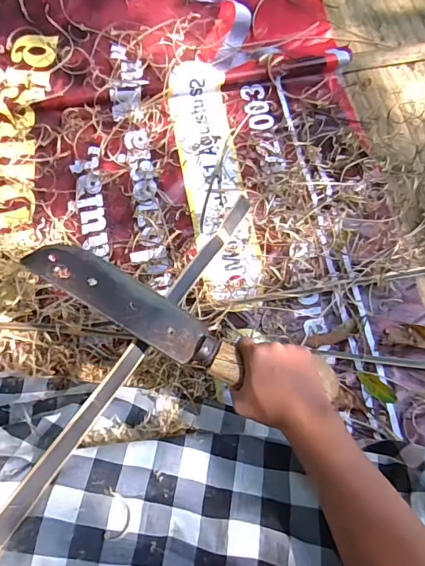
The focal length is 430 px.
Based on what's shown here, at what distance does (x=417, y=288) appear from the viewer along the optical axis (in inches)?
26.83

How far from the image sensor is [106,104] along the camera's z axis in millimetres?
764

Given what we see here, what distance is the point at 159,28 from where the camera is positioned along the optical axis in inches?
33.51

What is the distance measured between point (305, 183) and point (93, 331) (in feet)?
1.406

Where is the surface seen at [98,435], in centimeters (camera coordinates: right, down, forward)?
(-12.7, 16.9, 47.4)

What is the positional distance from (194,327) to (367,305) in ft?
1.038

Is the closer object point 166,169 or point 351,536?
point 351,536

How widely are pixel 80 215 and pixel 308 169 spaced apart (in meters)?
0.401

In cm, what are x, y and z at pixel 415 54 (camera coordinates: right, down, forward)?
(41.8, -47.1, 87.8)

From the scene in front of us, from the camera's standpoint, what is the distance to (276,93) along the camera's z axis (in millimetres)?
811

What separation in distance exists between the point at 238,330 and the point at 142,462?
0.257 m

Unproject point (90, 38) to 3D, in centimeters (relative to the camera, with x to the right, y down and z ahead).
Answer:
(-23.9, -48.1, 83.7)

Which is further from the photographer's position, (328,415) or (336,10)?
(336,10)

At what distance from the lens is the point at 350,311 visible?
0.658 meters

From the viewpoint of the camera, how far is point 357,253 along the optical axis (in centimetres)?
67.9

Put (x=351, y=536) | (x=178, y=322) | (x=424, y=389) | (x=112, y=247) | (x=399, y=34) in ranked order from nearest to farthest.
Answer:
(x=351, y=536) < (x=178, y=322) < (x=424, y=389) < (x=112, y=247) < (x=399, y=34)

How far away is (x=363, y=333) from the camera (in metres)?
0.644

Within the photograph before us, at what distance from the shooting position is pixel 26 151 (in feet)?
2.432

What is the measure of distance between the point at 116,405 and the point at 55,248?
0.197 metres

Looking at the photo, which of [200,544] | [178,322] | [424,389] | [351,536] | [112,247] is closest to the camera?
[351,536]

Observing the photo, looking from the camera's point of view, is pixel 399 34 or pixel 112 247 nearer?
pixel 112 247

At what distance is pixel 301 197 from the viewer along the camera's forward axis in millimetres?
717
